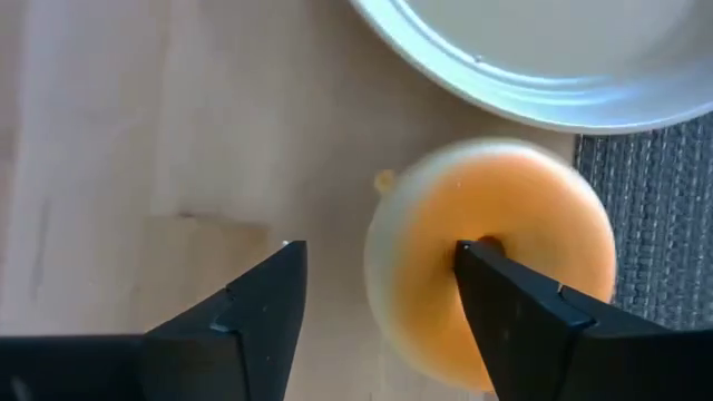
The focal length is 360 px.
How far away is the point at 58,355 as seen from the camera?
0.04 m

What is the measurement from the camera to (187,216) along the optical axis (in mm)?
125

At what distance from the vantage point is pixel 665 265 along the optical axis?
14.3 cm

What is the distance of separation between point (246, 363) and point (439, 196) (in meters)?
0.07

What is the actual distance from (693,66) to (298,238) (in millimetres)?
155

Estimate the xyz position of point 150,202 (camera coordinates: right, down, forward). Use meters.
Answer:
(-0.070, 0.001, 0.123)

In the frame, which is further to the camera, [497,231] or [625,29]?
[625,29]

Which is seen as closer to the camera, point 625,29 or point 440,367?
point 440,367

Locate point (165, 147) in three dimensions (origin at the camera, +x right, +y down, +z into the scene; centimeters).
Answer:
(-6.5, -1.8, 12.4)

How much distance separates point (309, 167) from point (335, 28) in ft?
0.17

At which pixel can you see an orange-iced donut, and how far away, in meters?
(524, 212), 0.107 meters

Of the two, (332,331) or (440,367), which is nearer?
(440,367)

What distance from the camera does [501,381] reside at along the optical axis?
8.8 centimetres

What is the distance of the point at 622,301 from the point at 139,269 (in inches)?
7.10

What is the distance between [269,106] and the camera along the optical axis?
128 millimetres

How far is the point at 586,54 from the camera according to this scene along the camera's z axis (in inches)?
5.26

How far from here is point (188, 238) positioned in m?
0.12

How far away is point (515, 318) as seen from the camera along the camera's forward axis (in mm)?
80
